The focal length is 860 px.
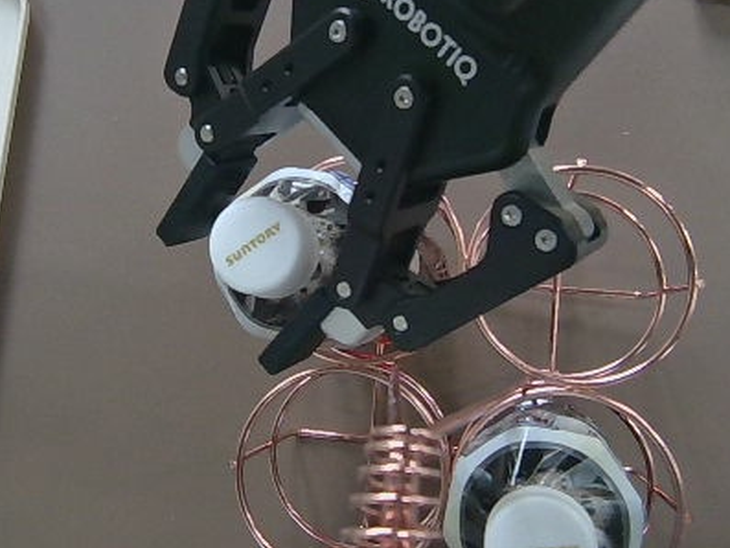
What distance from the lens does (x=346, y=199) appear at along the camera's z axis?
11.22 inches

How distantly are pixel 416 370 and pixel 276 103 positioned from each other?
0.863 feet

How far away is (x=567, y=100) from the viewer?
46.7 centimetres

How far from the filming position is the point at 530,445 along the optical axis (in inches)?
12.31

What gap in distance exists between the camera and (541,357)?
457mm

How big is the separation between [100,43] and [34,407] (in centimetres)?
21.2

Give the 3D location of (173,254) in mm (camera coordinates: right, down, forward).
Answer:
(-107, -11, 473)

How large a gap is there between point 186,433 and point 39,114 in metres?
0.203

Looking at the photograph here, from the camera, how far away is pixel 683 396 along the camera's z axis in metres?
0.452

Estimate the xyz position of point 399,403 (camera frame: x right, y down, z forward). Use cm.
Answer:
(1.8, 6.7, 44.8)

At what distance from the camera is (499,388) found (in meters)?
0.458

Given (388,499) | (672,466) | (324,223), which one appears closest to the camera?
(324,223)

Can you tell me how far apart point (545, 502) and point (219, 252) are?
133 millimetres

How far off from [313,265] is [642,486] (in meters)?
0.271

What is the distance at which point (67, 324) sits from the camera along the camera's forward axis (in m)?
0.474

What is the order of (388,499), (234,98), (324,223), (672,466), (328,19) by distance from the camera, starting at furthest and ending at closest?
(672,466) → (388,499) → (324,223) → (234,98) → (328,19)

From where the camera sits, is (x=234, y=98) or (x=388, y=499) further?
(x=388, y=499)

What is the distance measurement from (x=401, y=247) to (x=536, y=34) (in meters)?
0.069

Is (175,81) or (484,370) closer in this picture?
(175,81)

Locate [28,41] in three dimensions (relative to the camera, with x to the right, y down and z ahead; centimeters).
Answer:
(-19.9, -13.8, 48.9)

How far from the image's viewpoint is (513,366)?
45.8cm

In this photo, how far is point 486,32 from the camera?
187mm

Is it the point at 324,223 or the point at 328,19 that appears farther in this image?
the point at 324,223
